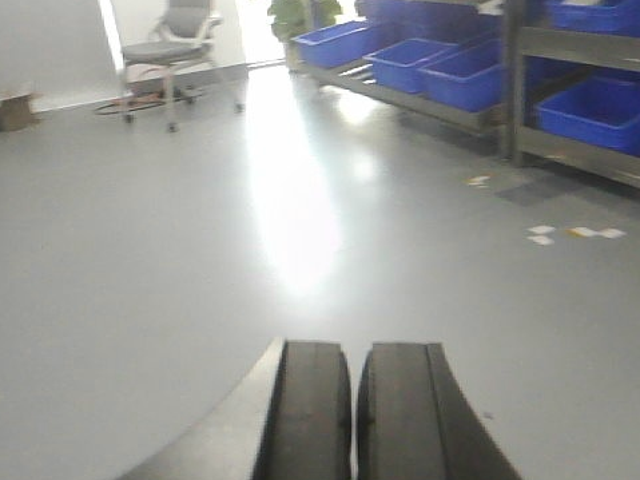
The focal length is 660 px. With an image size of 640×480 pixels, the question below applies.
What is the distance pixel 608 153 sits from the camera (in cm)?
235.0

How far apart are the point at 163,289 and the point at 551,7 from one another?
5.609 feet

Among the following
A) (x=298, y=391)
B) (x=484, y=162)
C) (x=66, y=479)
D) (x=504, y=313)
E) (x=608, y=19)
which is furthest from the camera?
(x=484, y=162)

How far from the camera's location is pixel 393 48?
3506 mm

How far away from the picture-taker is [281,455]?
0.292 feet

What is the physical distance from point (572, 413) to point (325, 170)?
71.74 inches

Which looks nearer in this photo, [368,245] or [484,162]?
[368,245]

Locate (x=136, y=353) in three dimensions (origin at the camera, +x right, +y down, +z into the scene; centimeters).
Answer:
(-50.0, 31.0, 182.5)

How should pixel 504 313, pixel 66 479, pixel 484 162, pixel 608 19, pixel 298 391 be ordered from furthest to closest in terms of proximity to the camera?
1. pixel 484 162
2. pixel 608 19
3. pixel 504 313
4. pixel 66 479
5. pixel 298 391

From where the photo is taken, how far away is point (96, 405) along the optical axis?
1.63m

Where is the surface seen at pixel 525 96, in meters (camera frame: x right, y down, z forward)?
(0.847, -0.590, 2.701)

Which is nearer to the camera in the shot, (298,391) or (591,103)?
(298,391)

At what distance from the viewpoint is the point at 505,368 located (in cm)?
159.7

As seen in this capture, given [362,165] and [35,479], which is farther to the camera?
[362,165]

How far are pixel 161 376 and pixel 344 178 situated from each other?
4.724 feet

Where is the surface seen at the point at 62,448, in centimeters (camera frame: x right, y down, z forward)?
(-57.5, 46.5, 150.4)

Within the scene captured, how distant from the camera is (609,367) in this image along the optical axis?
1558mm

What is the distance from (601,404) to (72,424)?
1208 mm

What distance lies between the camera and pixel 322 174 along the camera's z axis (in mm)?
2978

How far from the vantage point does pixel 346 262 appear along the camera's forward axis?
2186 millimetres

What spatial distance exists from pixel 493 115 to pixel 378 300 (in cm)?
130.6

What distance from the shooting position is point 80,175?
10.842ft

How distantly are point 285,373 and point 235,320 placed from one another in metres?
1.85
